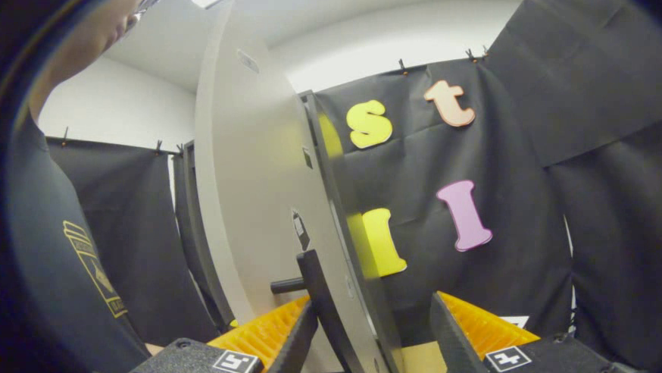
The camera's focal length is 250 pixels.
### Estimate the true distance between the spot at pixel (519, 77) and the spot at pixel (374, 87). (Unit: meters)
Between the spot at pixel (519, 77) and the spot at pixel (374, 87), the distance is 0.636 m.

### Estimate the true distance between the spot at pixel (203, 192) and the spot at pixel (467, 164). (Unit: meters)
Between the spot at pixel (203, 192) and the spot at pixel (467, 164), the distance is 0.884 m.

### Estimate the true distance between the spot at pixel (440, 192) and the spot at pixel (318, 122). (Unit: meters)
Between the spot at pixel (440, 192) and the spot at pixel (318, 122), the distance is 0.557 m.

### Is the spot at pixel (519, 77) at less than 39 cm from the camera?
no

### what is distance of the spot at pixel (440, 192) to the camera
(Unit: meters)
The range from the camera to the spot at pixel (440, 192) is 0.814 m.

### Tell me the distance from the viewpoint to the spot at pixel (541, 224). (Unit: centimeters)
Along the camera's viewing axis, the spot at pixel (541, 224) is 64.5 cm out.

